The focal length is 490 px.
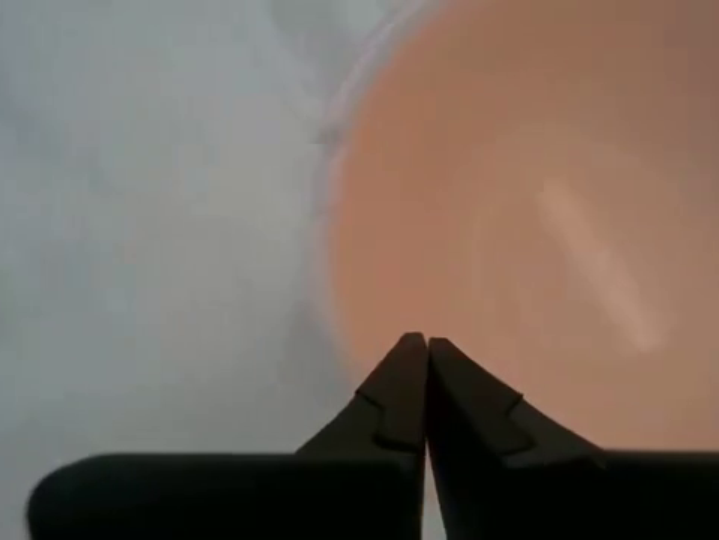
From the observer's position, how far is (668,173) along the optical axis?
196 millimetres

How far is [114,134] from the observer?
0.752 feet

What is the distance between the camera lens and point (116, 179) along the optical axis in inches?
8.82

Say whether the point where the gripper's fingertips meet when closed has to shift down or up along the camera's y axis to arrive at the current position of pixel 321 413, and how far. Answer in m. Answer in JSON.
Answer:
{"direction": "down", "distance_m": 0.038}

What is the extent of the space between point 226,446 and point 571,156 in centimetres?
18.5

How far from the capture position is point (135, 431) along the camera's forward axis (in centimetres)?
20.0

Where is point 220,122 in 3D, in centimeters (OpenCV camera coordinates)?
(-6.4, -6.8, 22.5)

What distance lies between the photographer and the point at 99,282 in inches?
8.44

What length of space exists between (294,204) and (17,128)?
0.465 feet

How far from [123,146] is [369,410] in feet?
0.681

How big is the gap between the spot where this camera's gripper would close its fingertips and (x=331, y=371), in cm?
9.5

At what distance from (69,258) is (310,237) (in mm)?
108

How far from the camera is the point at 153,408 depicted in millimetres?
201

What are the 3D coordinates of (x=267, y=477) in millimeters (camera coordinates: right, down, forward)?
(-7, 15, 35)

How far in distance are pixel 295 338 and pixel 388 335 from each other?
0.040 m

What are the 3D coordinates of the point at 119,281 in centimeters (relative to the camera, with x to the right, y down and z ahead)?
(-10.4, 0.5, 21.4)

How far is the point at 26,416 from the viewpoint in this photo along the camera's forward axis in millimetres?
205

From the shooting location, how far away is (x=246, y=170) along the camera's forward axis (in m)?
0.219

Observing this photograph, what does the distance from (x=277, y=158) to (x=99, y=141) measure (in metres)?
0.086

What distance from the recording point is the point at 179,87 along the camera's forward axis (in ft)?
0.759

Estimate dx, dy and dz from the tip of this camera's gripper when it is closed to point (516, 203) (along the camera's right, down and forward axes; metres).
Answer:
(0.051, -0.047, 0.093)

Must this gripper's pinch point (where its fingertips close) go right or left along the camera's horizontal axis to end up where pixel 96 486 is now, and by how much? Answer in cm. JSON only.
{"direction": "left", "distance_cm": 3.4}
